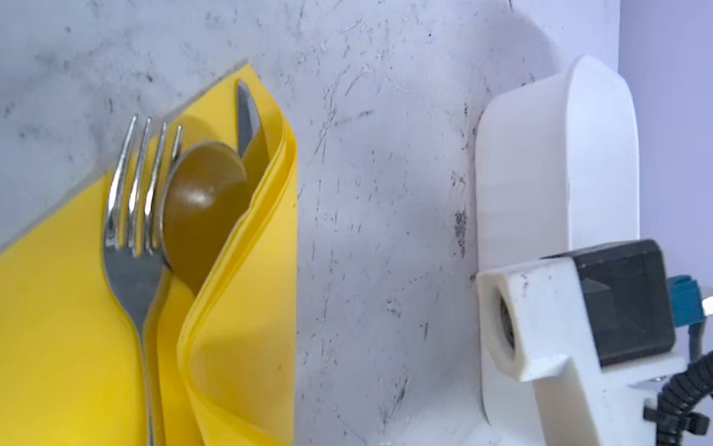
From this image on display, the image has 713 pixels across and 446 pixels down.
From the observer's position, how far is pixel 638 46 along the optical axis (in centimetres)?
66.2

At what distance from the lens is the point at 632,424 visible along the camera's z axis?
0.486 ft

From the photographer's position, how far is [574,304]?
0.456ft

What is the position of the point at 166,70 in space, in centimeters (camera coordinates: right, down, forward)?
(-6.5, -4.7, 18.6)

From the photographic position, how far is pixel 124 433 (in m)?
0.159

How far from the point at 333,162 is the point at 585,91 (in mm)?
207

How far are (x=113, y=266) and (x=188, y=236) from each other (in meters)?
0.025

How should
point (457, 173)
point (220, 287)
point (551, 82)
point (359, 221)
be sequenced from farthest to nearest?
point (457, 173) → point (551, 82) → point (359, 221) → point (220, 287)

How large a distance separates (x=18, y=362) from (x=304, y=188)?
0.126m

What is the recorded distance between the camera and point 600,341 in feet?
0.453

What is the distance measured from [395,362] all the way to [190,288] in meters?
0.129

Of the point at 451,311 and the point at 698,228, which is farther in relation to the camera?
the point at 698,228

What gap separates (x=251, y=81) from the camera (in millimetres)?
212

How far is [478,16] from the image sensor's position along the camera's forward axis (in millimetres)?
363

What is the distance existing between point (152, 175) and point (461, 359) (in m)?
0.224

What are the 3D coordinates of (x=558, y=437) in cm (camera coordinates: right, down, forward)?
(6.2, 6.2, 15.1)

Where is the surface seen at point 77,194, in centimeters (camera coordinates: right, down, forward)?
(-8.4, -0.7, 15.9)

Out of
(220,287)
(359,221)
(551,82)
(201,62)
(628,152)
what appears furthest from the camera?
(628,152)

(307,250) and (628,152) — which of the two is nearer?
(307,250)

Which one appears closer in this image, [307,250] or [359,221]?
[307,250]

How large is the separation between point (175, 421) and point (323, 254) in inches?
3.74

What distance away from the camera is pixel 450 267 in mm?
319

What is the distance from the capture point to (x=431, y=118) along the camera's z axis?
1.024ft
